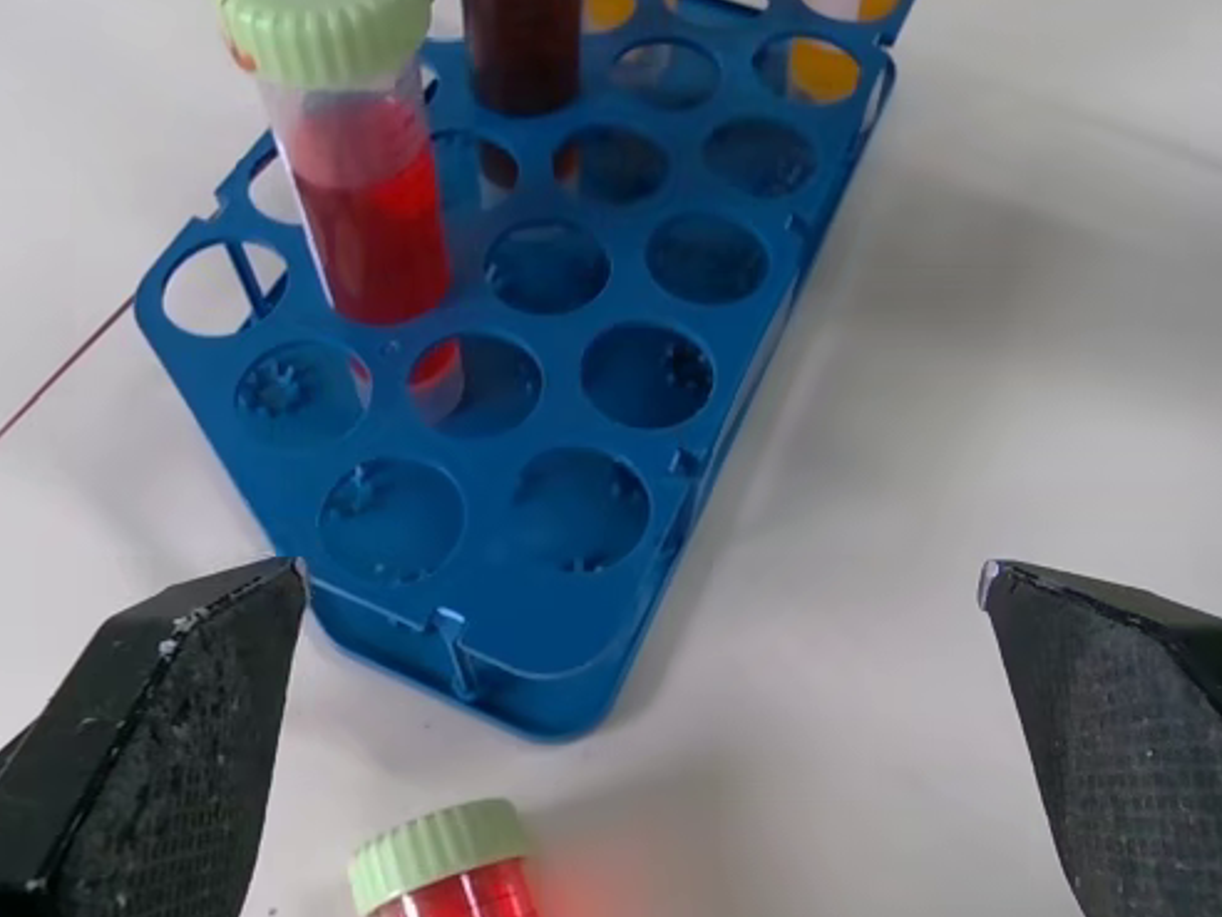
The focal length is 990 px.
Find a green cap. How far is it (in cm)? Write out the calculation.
Position in the image: (440, 853)
Endpoints: (352, 882), (516, 818)
Apparent span = √((516 − 352)² + (882 − 818)²) = 176 px
Physical span ≈ 3.1 cm
Distance from the camera = focal length × physical span ÷ apparent span = 990 × 3.1 ÷ 176 = 17.4 cm
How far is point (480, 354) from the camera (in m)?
0.215
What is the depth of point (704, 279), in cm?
22.0
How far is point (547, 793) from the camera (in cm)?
20.2
